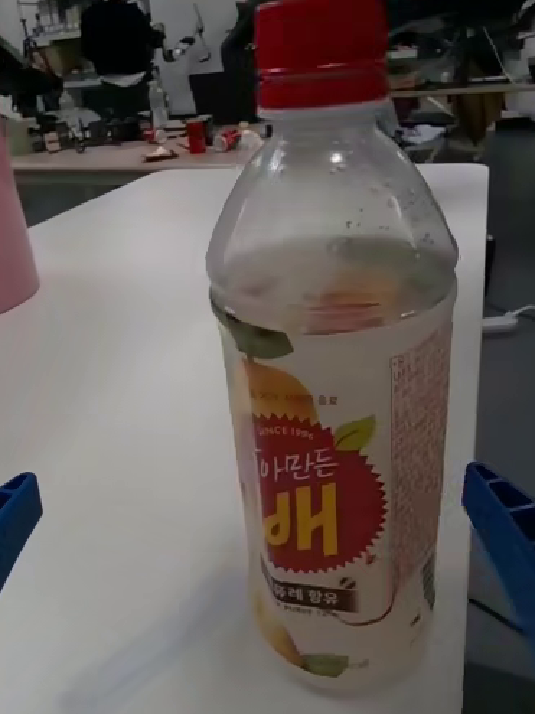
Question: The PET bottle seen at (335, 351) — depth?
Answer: 13.7 cm

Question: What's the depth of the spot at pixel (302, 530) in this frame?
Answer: 17.0 cm

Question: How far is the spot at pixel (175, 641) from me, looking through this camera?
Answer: 21.9 cm

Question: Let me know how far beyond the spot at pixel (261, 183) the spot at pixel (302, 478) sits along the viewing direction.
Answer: 2.3 cm

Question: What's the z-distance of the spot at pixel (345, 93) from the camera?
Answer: 12.3 cm

